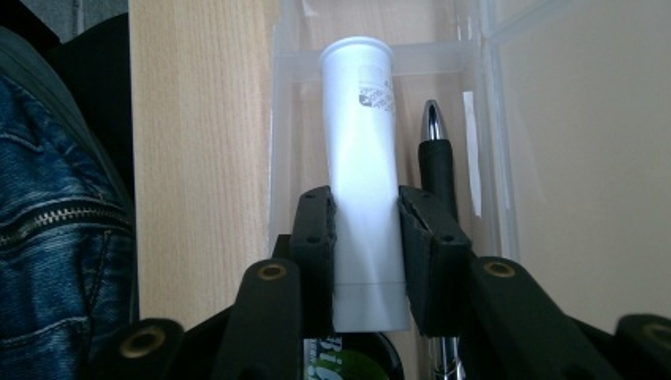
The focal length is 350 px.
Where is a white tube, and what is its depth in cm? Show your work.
Pixel: (355, 60)
Opposite edges: (355, 37), (371, 329)
Size in pixels = sqrt((371 - 355)^2 + (329 - 37)^2) = 292 px
Actual size ≈ 8.1 cm
Distance = focal length * actual size / size in pixels = 350 * 8.1 / 292 = 9.7 cm
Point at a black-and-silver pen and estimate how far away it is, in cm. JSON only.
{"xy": [437, 165], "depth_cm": 11.8}
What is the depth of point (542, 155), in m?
0.12
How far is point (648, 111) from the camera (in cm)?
12.4
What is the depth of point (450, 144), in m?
0.12
